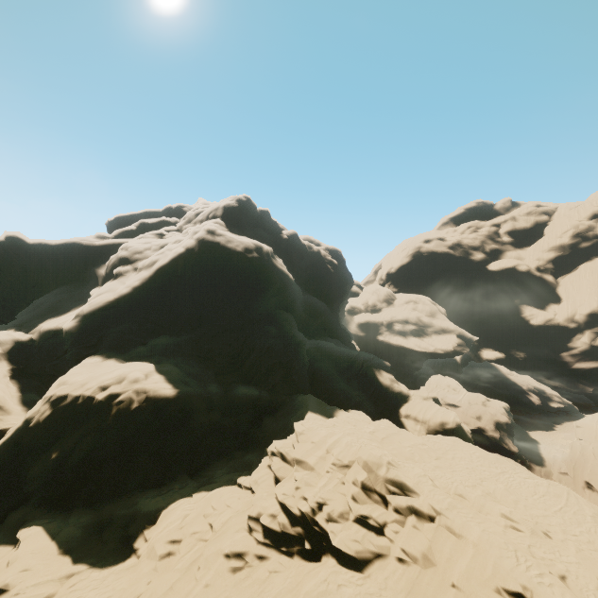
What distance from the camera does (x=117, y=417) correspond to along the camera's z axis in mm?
19191

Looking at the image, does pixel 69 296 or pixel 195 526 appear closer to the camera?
pixel 195 526

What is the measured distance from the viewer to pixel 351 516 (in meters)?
14.1

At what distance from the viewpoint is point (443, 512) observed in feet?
44.1

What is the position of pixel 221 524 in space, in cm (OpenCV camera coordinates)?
(-392, 1142, 1529)

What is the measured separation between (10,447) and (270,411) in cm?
1781

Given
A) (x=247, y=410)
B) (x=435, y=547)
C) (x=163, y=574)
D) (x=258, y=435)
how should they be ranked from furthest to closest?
(x=247, y=410)
(x=258, y=435)
(x=163, y=574)
(x=435, y=547)

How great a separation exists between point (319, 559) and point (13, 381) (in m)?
27.4

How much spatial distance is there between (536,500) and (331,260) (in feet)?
155

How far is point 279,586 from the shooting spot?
472 inches

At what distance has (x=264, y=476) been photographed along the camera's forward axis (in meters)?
17.2

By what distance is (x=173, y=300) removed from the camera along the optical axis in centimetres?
3285

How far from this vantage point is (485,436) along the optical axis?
46460mm

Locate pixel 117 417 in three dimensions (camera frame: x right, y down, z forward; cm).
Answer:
(-1153, 750, 1919)

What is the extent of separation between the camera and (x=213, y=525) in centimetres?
1534

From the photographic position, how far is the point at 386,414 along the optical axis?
1479 inches

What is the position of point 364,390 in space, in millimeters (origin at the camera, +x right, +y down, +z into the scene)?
(8435, 11885, 39221)

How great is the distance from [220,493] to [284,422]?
27.4 ft

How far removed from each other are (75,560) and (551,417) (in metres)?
78.7

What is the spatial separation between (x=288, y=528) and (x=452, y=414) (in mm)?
26593

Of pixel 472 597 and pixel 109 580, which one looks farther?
pixel 109 580

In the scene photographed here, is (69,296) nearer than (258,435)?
No

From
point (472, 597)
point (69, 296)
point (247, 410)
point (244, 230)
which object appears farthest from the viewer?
point (244, 230)
